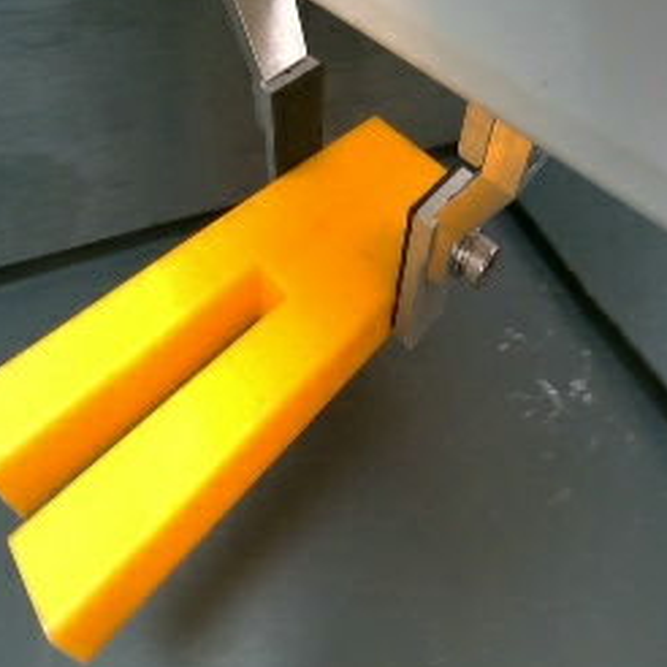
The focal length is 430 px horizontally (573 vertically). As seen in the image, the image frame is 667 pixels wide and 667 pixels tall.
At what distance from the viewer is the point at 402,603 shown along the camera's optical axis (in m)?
0.147

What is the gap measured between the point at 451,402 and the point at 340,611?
3.22 inches

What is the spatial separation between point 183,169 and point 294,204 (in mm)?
109

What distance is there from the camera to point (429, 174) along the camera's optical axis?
0.489 ft

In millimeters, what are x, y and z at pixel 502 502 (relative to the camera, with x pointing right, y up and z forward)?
(66, -50, 167)

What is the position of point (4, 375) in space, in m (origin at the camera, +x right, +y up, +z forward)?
(-0.076, -0.007, 0.095)

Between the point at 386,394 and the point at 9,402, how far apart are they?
0.135m

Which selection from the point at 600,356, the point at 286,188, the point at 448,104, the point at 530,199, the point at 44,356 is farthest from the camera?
the point at 448,104

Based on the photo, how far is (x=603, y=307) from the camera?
0.205m

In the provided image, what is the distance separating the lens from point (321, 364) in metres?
0.108

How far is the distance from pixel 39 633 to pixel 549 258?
0.852ft

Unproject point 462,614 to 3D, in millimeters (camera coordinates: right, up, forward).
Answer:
(45, -73, 147)

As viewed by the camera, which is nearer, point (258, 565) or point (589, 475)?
point (258, 565)

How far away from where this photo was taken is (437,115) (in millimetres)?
260

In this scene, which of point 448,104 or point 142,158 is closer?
point 142,158

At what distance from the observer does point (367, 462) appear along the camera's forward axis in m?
0.171

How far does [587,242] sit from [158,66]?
223 mm

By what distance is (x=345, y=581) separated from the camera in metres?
0.149

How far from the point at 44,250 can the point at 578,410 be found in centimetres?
25.4

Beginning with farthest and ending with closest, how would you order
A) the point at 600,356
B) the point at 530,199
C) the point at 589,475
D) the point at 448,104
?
1. the point at 448,104
2. the point at 530,199
3. the point at 600,356
4. the point at 589,475

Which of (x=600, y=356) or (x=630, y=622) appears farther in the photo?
(x=600, y=356)

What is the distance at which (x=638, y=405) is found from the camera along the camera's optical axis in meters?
0.194

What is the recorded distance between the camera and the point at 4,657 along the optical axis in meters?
0.130
